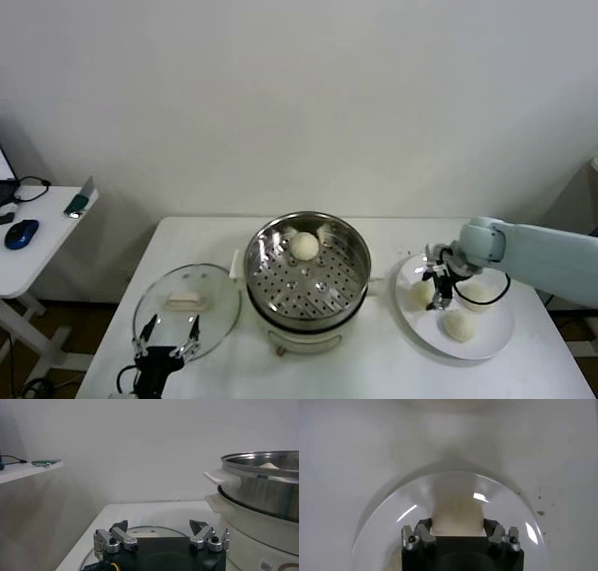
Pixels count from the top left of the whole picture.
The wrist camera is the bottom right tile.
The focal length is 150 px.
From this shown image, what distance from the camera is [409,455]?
10.78 inches

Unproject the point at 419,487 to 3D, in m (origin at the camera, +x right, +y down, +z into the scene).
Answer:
(-0.052, 0.002, 0.259)

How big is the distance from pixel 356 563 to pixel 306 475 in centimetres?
16.5

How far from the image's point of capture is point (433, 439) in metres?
0.281

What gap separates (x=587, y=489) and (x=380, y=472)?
1.364 ft

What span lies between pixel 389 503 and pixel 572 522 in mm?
358

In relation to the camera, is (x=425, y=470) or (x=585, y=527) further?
(x=585, y=527)

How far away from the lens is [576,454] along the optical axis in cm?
32.0

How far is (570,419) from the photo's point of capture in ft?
1.054

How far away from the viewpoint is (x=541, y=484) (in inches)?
12.02

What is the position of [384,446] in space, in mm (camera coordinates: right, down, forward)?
(-116, -68, 269)

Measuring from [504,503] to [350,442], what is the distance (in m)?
0.290

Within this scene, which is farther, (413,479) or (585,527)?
(585,527)

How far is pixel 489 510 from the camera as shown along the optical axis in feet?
0.899

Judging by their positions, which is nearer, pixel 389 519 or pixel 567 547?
pixel 389 519

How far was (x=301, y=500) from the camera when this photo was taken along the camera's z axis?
0.249 meters

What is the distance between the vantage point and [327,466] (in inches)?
10.07
